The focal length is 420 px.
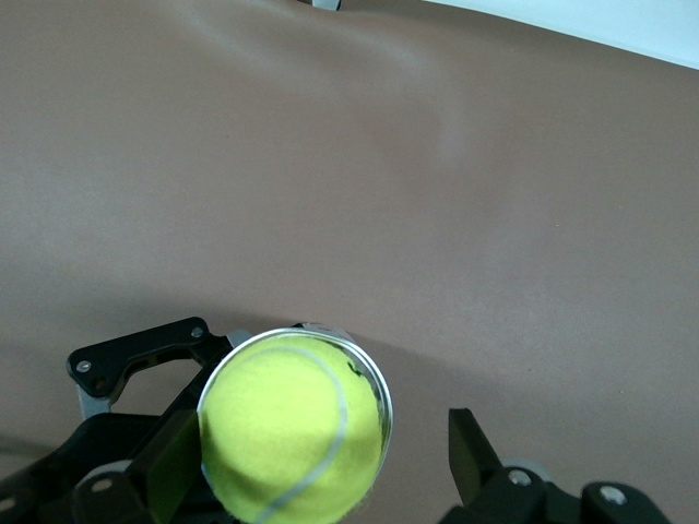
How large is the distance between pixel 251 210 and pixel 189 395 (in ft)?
0.73

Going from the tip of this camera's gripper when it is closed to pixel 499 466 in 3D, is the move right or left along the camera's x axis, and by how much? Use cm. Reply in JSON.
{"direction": "right", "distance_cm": 5.0}

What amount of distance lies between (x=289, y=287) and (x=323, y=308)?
0.03m

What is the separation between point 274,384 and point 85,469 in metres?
0.08

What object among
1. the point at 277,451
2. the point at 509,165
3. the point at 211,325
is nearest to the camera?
the point at 277,451

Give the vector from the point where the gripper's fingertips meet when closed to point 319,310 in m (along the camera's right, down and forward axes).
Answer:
(-0.018, -0.019, 0.201)

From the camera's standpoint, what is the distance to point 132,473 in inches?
4.41

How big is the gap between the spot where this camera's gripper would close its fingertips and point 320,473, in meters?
0.03

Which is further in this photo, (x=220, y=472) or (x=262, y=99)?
(x=262, y=99)

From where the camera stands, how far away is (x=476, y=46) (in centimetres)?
39.9

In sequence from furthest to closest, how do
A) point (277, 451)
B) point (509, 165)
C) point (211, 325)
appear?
point (509, 165) → point (211, 325) → point (277, 451)

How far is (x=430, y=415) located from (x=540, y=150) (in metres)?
0.26

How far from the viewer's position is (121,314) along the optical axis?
35.5 centimetres

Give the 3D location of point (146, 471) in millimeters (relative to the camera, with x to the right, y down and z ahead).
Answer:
(-55, 56, 112)

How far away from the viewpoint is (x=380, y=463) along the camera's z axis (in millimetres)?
154

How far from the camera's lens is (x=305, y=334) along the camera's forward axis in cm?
16.2

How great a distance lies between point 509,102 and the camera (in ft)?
1.30

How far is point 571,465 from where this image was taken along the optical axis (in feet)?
1.19

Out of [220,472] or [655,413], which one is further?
[655,413]

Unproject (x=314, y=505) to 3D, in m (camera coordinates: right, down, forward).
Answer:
(-0.013, 0.081, 0.140)

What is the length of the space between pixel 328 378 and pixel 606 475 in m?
0.34

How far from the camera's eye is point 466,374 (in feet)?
1.20

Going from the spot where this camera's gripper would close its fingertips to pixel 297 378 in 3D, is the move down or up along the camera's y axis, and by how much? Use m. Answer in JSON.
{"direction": "up", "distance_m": 0.019}

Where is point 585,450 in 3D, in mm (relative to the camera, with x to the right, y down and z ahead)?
(204, 163, 366)

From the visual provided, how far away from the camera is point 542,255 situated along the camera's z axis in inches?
15.04

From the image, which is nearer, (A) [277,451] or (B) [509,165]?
(A) [277,451]

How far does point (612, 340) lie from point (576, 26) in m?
0.30
